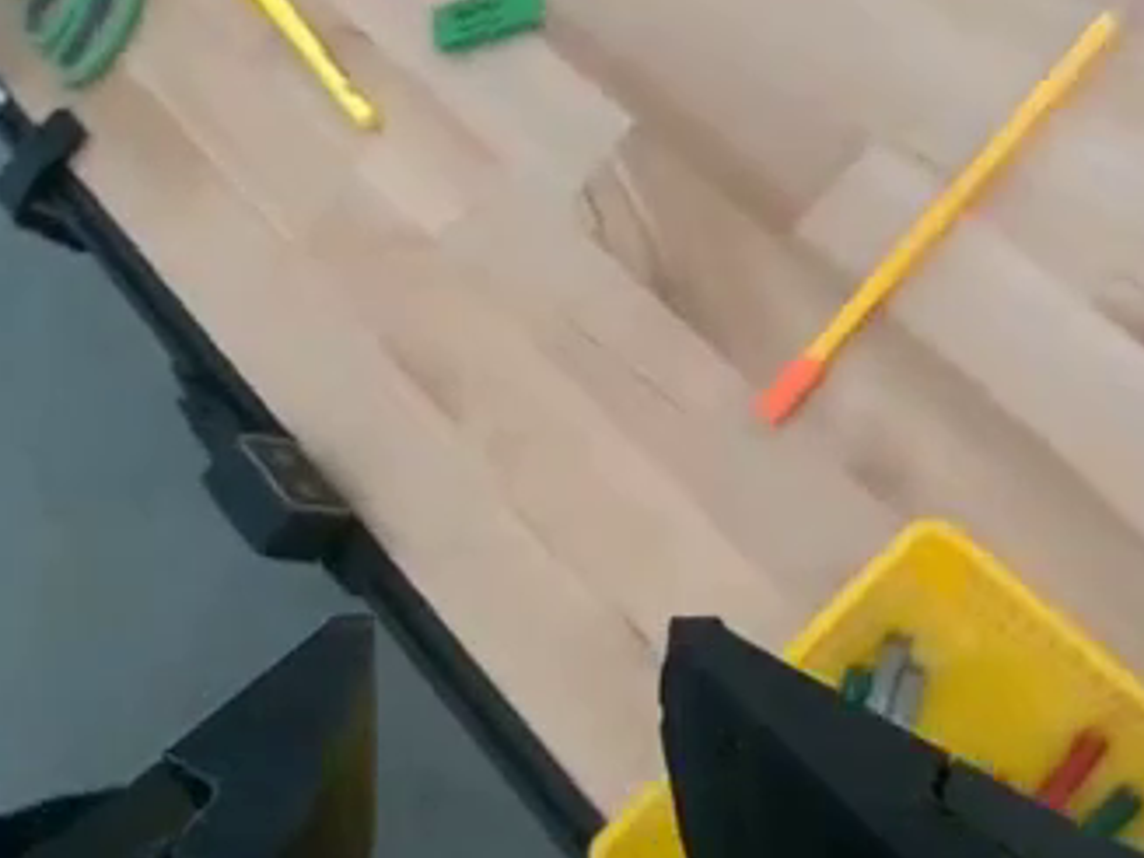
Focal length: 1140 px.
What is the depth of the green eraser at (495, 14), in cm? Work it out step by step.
Actual size ≈ 4.8 cm
Edges: (435, 32), (543, 0)
Apparent size = √((543 - 435)² + (32 - 0)²) = 113 px
Depth = focal length · actual size / apparent size = 1140 · 4.8 / 113 = 48.4 cm
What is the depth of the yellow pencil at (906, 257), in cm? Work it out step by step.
Actual size ≈ 17.6 cm
Edges: (763, 418), (1115, 23)
Apparent size = √((1115 - 763)² + (418 - 23)²) = 529 px
Depth = focal length · actual size / apparent size = 1140 · 17.6 / 529 = 37.9 cm
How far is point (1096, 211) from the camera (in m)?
0.375
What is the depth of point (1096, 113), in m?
0.380
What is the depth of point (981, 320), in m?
0.385
